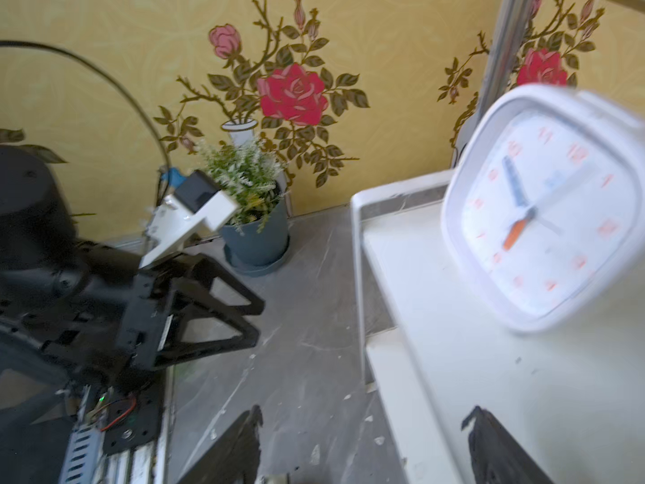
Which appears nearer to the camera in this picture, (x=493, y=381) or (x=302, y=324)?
(x=493, y=381)

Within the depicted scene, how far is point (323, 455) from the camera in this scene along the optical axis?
40.7 cm

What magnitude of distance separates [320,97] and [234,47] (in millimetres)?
166

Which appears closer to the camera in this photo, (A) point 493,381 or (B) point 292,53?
(A) point 493,381

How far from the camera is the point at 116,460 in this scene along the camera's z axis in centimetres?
43.7

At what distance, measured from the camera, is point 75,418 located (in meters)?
0.480

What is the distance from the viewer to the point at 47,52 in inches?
19.18

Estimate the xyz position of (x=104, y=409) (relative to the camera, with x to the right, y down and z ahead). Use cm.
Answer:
(-31.2, 22.9, 47.6)

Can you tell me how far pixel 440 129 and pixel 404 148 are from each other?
9.7 cm

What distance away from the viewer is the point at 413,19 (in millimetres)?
552

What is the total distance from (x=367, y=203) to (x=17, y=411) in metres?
0.623

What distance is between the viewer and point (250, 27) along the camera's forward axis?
51.8cm

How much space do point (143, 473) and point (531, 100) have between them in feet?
1.835

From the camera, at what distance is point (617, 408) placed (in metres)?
0.120

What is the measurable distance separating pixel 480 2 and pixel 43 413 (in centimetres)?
96.6

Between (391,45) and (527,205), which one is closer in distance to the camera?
(527,205)

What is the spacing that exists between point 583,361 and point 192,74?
2.035ft

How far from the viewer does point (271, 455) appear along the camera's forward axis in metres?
0.416

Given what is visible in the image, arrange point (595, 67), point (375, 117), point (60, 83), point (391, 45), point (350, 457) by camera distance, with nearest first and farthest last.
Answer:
1. point (350, 457)
2. point (595, 67)
3. point (60, 83)
4. point (391, 45)
5. point (375, 117)

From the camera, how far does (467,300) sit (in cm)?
16.5

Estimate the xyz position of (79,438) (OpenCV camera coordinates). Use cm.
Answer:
(-33.6, 25.7, 46.2)

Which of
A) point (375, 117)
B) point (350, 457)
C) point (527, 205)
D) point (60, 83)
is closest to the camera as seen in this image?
point (527, 205)

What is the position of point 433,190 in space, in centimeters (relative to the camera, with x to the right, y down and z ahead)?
(7.4, -3.1, 19.2)
